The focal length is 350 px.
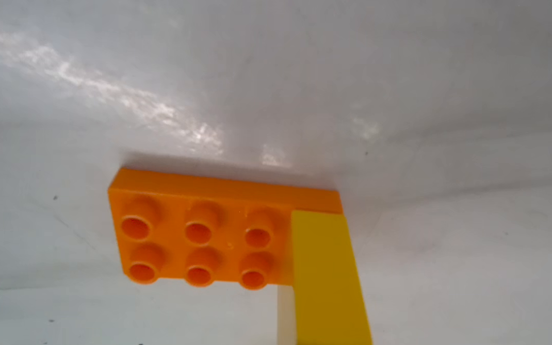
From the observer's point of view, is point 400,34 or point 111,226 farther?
point 111,226

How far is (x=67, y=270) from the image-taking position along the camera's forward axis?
123mm

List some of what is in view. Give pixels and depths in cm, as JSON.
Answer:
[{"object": "yellow brick", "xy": [328, 285], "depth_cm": 7.7}, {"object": "orange brick", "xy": [197, 248], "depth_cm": 10.3}]

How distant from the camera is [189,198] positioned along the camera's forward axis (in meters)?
0.096

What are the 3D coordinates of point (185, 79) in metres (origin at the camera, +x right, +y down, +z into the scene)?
(-0.022, -0.021, 0.090)

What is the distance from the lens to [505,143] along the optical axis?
0.323 ft

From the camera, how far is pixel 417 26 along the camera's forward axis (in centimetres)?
8.3

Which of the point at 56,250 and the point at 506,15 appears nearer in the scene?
the point at 506,15

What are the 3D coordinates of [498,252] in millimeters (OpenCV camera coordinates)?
(84, 28, 121)

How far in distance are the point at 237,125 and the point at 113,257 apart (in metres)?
0.064

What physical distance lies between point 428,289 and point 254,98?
9.9 centimetres

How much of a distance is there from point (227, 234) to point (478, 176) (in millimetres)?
79

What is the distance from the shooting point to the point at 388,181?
0.345 feet

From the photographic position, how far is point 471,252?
0.121 m

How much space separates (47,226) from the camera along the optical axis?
0.371 feet

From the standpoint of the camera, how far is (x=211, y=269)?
103 mm

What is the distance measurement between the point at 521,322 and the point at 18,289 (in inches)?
8.12

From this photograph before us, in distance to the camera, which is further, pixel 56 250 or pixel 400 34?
pixel 56 250
